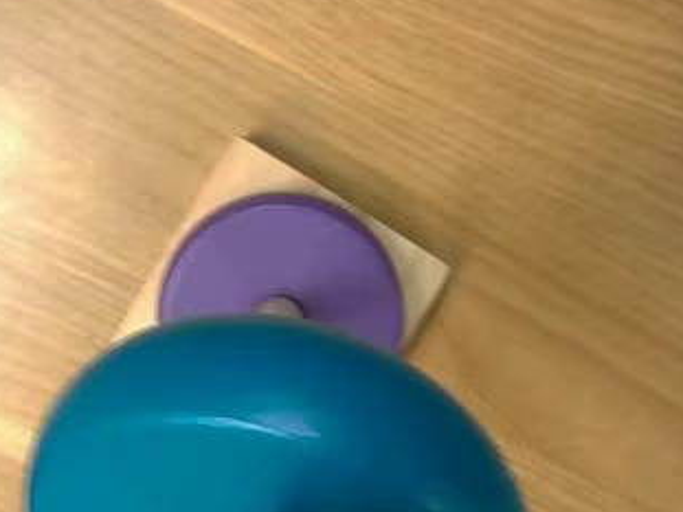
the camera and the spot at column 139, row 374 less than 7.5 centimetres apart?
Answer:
No.
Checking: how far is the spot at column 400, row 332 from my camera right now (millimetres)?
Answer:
It's 267 millimetres away.
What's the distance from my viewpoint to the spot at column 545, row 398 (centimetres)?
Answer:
Approximately 31.2 centimetres.
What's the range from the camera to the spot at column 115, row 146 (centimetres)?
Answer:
The camera is 29.0 centimetres from the spot at column 115, row 146.
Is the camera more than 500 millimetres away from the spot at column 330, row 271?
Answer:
No.
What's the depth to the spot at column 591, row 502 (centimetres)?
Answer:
That's 31.8 centimetres.
